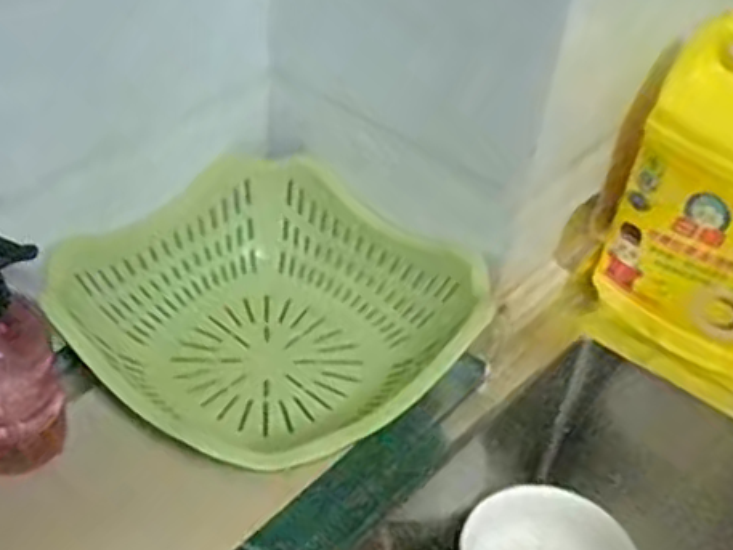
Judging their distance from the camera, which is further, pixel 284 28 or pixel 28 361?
pixel 284 28

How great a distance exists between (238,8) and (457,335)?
0.27 metres

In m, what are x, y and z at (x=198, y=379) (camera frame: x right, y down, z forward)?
(-0.121, 0.074, 0.645)

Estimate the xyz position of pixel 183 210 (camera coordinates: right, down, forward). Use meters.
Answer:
(-0.143, -0.050, 0.709)

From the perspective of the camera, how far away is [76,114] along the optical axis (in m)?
0.59

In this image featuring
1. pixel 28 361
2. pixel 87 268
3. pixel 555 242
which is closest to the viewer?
pixel 28 361

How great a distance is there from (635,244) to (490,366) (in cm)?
13.7

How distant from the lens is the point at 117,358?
0.64 meters

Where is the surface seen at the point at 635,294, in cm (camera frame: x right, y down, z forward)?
(19.4, 1.5, 70.5)

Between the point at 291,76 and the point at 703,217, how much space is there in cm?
30.8

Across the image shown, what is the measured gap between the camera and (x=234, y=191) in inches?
28.54

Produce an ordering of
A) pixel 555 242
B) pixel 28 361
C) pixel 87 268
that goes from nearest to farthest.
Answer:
pixel 28 361, pixel 87 268, pixel 555 242

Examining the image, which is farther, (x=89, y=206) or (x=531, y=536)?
(x=531, y=536)

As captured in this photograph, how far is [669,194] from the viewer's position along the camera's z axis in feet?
2.16

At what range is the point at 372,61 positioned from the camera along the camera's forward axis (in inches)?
26.78

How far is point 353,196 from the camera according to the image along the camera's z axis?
0.73 m

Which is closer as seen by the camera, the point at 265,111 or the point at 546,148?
the point at 546,148

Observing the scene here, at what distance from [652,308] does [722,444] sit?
6.83 inches

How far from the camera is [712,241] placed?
64.7cm

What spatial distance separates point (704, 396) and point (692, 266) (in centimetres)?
11.7

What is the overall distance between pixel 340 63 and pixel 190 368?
25.0 cm

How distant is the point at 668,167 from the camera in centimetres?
65.2

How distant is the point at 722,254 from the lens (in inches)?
25.47
